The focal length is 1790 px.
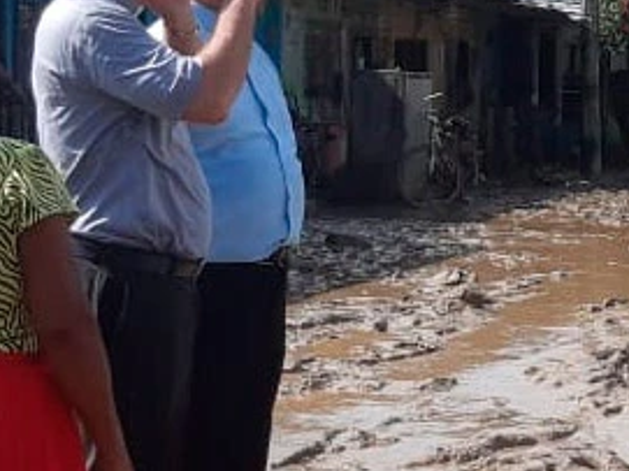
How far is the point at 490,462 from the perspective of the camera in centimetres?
698

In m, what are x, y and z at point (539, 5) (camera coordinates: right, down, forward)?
(3.34, -3.41, 26.49)

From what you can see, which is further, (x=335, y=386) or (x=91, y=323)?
(x=335, y=386)

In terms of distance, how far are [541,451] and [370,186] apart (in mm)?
11392

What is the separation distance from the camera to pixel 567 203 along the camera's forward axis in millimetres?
20256

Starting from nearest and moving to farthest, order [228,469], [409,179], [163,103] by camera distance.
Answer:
1. [163,103]
2. [228,469]
3. [409,179]

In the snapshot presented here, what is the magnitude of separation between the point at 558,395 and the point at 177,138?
16.7 ft

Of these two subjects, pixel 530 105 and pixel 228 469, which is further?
pixel 530 105

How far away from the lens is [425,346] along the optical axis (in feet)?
32.7

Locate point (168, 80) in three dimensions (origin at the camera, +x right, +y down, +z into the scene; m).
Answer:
(-0.29, -0.31, 3.54)

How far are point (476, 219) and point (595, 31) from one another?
746 cm

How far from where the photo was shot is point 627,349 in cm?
977

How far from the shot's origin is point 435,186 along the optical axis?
20.0 metres

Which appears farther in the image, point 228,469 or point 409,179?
point 409,179

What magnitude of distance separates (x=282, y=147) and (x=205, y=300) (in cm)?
44

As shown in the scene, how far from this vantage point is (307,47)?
813 inches

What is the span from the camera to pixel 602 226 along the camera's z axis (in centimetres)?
1759

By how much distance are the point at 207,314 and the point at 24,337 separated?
5.56ft

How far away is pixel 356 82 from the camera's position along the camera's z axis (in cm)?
1869

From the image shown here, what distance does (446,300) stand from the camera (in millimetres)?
11722

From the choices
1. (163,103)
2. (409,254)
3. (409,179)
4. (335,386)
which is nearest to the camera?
(163,103)

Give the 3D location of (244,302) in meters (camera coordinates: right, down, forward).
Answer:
(-0.17, 0.16, 4.39)

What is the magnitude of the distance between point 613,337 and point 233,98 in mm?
6964
